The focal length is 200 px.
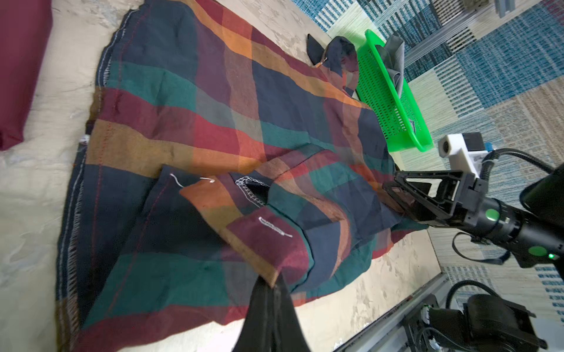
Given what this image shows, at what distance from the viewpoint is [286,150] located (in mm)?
299

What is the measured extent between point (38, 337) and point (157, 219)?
8.2 cm

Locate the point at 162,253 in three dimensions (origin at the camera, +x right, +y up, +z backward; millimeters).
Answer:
(-80, -58, -147)

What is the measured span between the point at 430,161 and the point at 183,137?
0.828 metres

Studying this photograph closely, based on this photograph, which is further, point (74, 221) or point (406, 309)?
point (406, 309)

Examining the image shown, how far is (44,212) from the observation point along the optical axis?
0.131m

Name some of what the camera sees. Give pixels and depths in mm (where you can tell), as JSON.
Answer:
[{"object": "plaid shirt", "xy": [213, 121], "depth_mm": 223}, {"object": "grey shirt", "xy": [394, 57], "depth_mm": 523}, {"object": "white-stitched buttonhole", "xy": [274, 227]}]

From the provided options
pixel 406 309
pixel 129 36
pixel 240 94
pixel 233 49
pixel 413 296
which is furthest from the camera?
pixel 413 296

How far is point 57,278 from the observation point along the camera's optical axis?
0.406ft

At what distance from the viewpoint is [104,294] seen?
0.117 meters

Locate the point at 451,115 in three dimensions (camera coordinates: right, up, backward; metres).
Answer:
(0.616, 0.173, -0.669)

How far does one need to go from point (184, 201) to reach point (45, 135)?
105mm

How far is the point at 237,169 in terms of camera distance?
0.224 metres

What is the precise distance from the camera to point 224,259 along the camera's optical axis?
0.179m

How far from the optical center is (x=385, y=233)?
0.371 metres

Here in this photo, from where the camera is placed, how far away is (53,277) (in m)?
0.124

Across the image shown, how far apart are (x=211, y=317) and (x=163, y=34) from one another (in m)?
0.263

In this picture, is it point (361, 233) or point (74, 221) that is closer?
point (74, 221)
